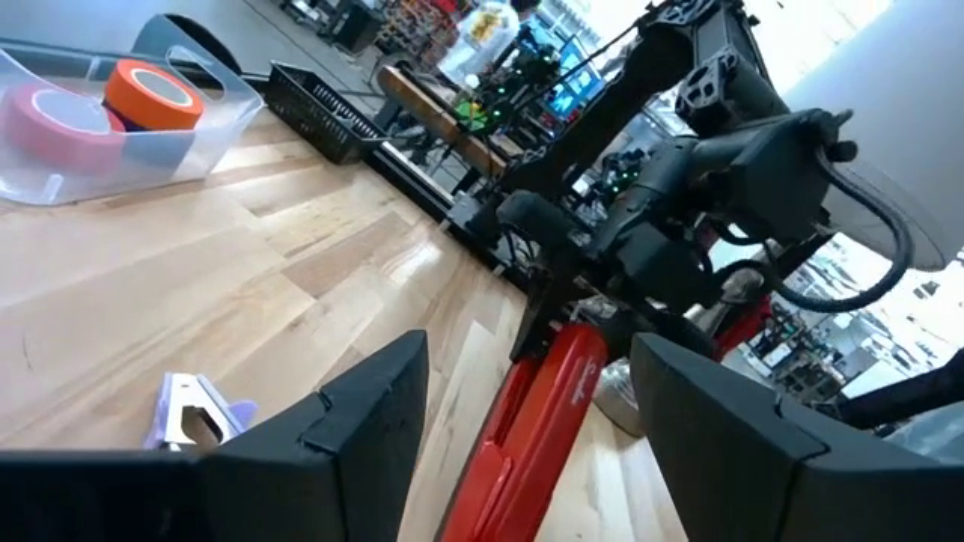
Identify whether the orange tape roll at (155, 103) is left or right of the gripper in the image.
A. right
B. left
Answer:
B.
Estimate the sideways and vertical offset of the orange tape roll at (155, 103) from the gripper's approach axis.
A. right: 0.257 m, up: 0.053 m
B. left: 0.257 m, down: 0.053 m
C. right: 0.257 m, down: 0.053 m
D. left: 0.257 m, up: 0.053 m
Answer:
D.
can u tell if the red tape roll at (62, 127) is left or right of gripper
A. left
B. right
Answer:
A.
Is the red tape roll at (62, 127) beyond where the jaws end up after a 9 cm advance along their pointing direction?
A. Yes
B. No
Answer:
A.
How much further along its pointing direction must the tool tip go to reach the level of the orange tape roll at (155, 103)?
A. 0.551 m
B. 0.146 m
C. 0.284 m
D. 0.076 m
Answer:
C.
